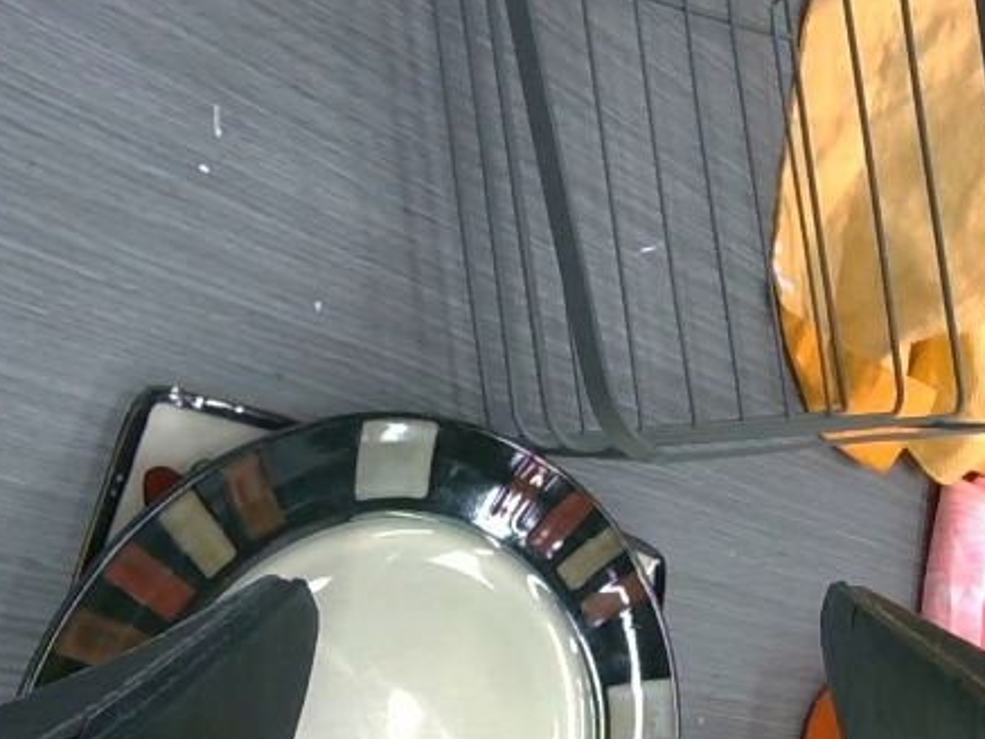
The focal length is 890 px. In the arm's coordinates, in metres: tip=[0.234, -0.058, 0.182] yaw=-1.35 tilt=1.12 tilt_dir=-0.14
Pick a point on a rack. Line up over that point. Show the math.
Rack: at (625, 91)
Going straight down, the gripper lands at: (257, 598)
Gap right in the picture ≈ 0.153 m
Gap up in the picture ≈ 0.228 m
Picture right, in the arm's axes = (cos(yaw), sin(yaw)) = (cos(-1.35), sin(-1.35)) = (0.219, -0.976)
Picture up, in the arm's axes = (-sin(yaw), cos(yaw)) = (0.976, 0.219)
Move = gap right × picture right + gap up × picture up = 0.153 × (0.219, -0.976) + 0.228 × (0.976, 0.219) = (0.256, -0.099) m
New position = tip + move = (0.234, -0.058) + (0.256, -0.099) = (0.490, -0.157) m
Length of the move = √(0.256² + (-0.099)²) = 0.274 m
Already lined up (within 0.02 m)? 0.274 ≥ 0.02, so no
